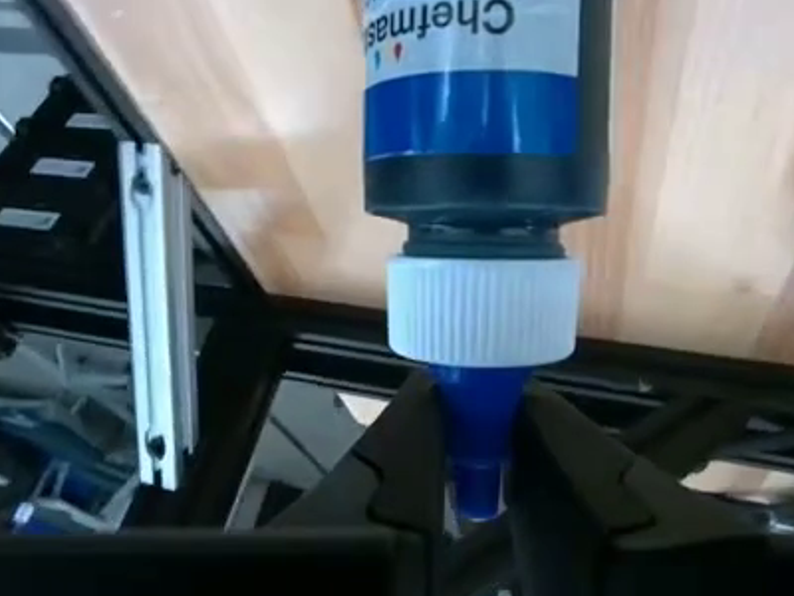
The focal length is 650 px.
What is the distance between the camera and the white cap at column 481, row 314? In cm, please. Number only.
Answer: 8.7
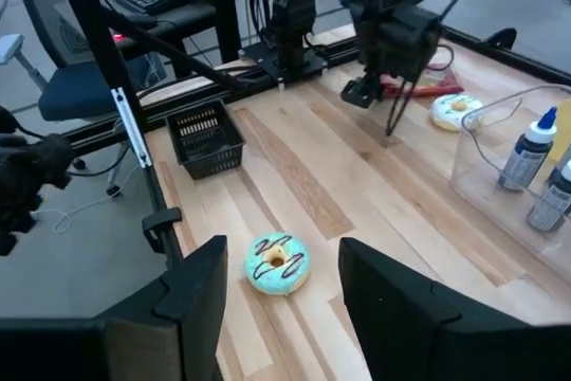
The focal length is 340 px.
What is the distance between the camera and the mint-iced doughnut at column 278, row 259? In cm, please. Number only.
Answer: 42.7
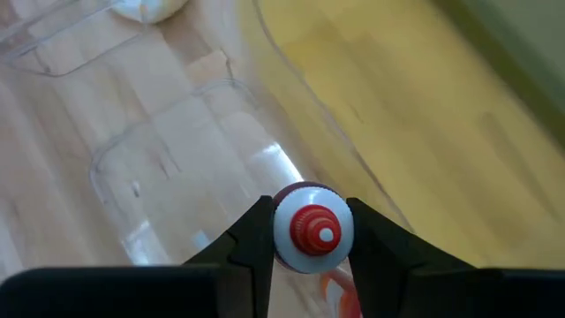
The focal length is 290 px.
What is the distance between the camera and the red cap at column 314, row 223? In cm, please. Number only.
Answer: 8.5
